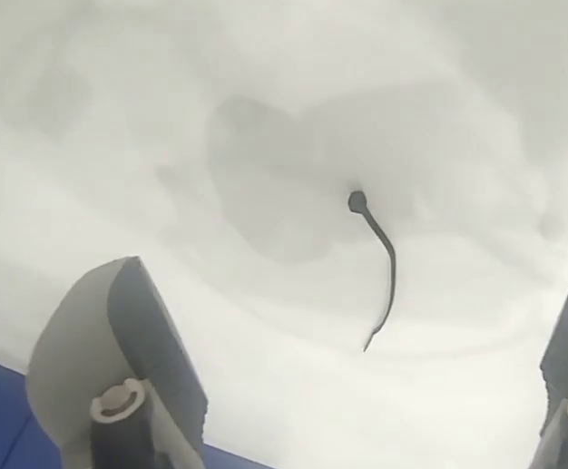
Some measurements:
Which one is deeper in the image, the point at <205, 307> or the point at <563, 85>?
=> The point at <205, 307>.
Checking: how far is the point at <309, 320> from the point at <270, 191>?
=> 7.8 centimeters.
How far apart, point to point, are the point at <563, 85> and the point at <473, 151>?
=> 2.4 centimeters.
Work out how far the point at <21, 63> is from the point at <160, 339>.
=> 7.8 centimeters.
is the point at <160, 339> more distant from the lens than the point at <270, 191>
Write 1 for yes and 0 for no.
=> 0
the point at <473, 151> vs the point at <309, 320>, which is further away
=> The point at <309, 320>.
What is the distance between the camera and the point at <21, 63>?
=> 12.4 centimeters.
